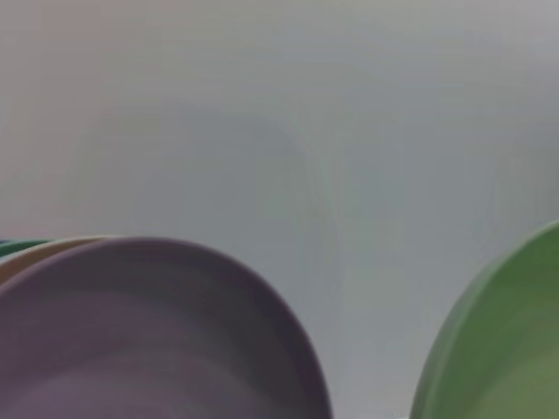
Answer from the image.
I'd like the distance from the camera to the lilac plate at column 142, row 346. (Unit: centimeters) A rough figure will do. 27 centimeters
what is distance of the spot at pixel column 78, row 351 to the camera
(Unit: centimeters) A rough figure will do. 25 centimeters
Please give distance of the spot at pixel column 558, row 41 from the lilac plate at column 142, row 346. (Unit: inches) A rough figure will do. 20 inches
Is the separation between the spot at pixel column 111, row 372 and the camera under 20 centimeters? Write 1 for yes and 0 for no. 0
